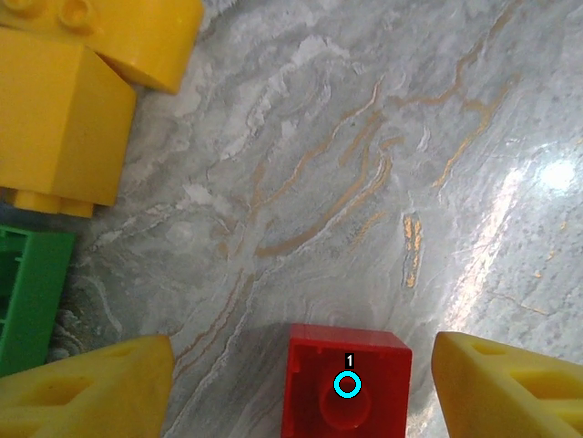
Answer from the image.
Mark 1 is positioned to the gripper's right.
